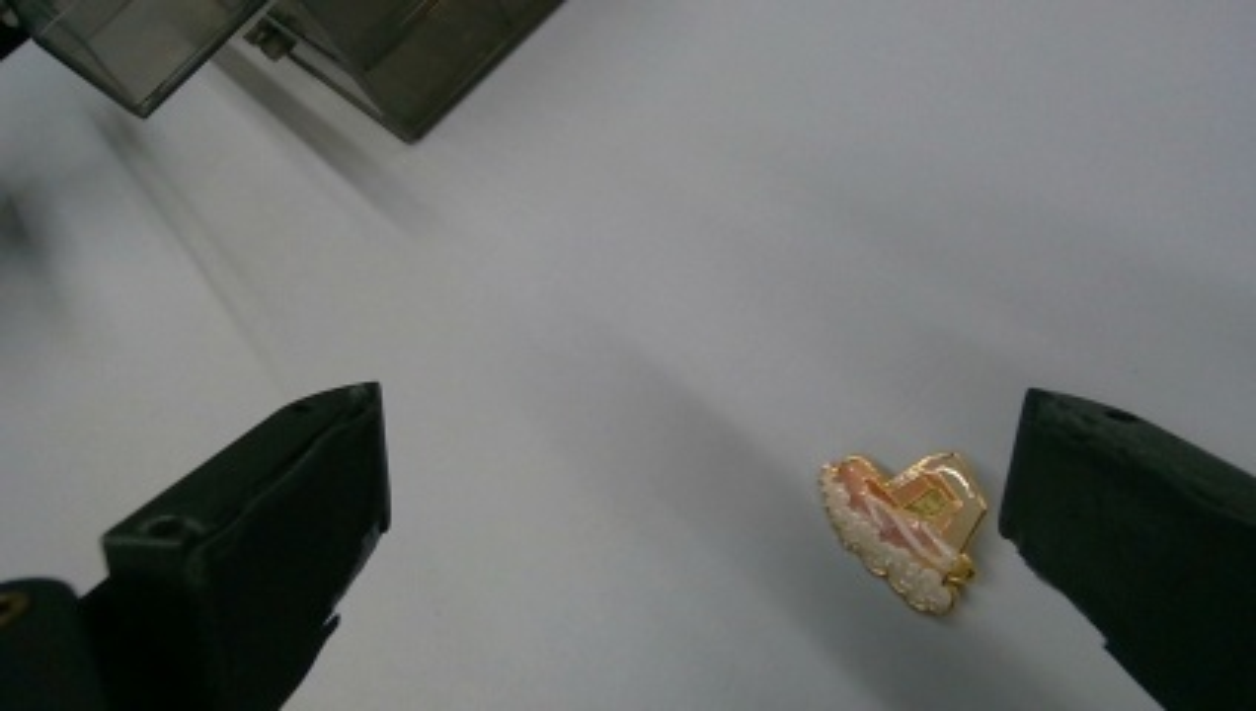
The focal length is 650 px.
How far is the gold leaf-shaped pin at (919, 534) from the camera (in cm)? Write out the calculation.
True size ≈ 2.8 cm
Opposite edges: (838, 538), (974, 533)
Size in the image = √((974 − 838)² + (538 − 533)²) = 136 px
Depth = focal length × true size / size in the image = 650 × 2.8 / 136 = 13.4 cm
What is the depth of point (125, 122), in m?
0.36
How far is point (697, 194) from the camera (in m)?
0.20
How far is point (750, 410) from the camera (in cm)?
16.7
